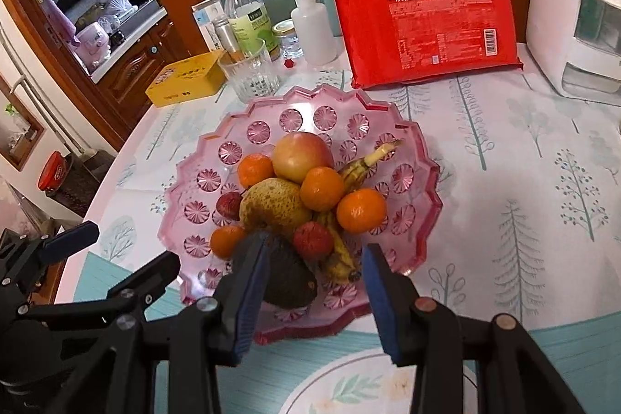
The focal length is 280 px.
Suppose the image is a map with north at the top. Is the red strawberry-like fruit seen at (312,239) north of the round printed motif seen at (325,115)? Return JSON.

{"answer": "no"}

Working up from the photo's lower edge, would the red strawberry-like fruit seen at (312,239) be met later than the banana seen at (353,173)? Return JSON.

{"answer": "no"}

